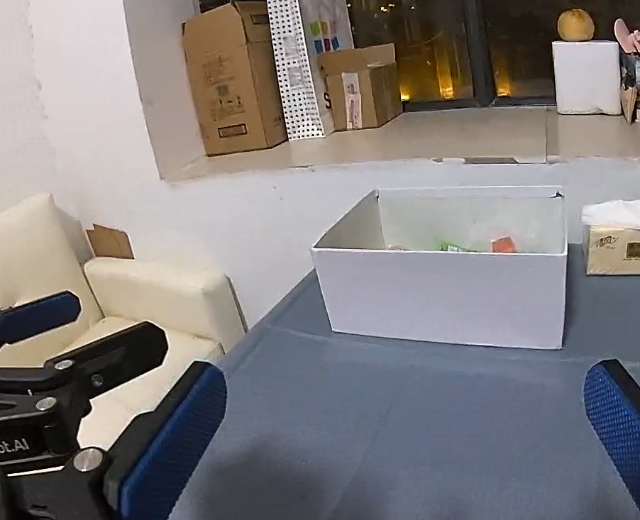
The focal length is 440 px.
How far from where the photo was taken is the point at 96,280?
130.5cm

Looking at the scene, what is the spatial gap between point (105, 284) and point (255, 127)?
0.699 m

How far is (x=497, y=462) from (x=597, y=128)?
2.381 feet

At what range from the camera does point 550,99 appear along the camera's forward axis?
100.0 centimetres

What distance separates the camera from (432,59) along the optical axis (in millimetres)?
1132

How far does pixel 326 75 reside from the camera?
104.8cm

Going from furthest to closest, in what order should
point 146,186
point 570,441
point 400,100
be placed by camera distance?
point 400,100, point 146,186, point 570,441

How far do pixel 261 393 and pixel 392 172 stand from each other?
45.5cm

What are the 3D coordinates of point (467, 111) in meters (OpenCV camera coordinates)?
(0.390, -0.404, 1.082)

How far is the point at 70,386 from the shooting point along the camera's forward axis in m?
0.125

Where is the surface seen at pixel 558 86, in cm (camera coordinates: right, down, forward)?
(53.6, -40.4, 84.0)

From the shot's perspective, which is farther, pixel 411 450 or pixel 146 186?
pixel 146 186

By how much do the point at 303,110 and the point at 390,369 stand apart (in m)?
0.792

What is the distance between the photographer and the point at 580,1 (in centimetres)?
84.8

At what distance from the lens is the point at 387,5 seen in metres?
1.114

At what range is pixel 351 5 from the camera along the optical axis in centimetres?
116.0

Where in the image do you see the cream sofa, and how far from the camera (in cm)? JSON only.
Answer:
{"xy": [54, 275], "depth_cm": 118.9}

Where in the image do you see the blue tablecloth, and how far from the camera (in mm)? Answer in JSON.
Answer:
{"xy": [443, 495], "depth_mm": 307}

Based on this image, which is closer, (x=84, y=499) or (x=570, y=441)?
(x=84, y=499)
